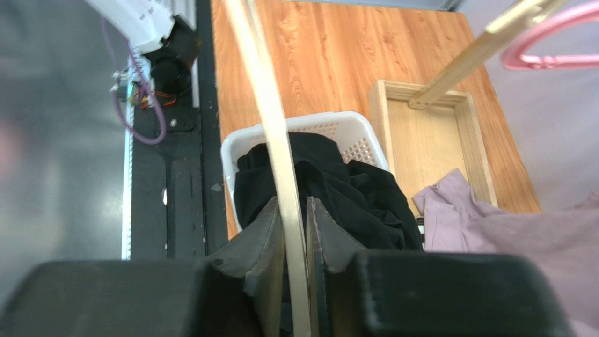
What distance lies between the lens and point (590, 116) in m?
0.587

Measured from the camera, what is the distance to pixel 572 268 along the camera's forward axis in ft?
1.123

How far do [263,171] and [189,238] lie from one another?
0.590 ft

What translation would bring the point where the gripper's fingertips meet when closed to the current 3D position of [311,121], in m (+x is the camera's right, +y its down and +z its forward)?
(0.027, -0.094, 0.362)

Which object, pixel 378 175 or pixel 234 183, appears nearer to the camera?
pixel 234 183

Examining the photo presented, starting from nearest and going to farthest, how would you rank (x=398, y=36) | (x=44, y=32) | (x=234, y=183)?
(x=234, y=183) < (x=44, y=32) < (x=398, y=36)

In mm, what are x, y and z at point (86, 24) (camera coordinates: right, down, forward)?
(-419, -286, 598)

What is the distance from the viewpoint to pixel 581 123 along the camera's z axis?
601 millimetres

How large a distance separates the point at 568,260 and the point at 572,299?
89mm

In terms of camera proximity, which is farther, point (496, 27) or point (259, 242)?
point (496, 27)

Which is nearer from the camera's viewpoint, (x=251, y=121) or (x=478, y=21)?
(x=251, y=121)

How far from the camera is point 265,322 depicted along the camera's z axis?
0.069 m

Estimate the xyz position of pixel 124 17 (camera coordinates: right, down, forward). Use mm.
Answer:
(-234, -205, 407)

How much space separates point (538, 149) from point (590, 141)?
9.7 cm

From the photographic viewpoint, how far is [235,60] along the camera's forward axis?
645 millimetres

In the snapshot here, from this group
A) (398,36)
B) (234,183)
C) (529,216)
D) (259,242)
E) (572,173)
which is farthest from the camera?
(398,36)

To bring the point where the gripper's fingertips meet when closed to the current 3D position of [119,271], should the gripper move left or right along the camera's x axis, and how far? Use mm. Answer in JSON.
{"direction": "left", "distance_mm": 19}

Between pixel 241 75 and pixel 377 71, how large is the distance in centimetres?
32.3

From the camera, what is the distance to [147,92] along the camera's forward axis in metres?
0.565

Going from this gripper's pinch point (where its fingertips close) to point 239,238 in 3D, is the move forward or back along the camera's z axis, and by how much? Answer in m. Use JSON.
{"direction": "back", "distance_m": 0.058}

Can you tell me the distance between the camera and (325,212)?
0.118 meters

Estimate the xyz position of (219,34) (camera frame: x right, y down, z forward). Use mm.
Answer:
(-167, -291, 659)

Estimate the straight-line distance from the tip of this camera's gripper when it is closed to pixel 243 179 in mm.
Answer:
309

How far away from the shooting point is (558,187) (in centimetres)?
64.7

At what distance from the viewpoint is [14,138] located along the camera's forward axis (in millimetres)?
499

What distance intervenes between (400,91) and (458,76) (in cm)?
12.0

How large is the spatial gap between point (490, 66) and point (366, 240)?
2.264ft
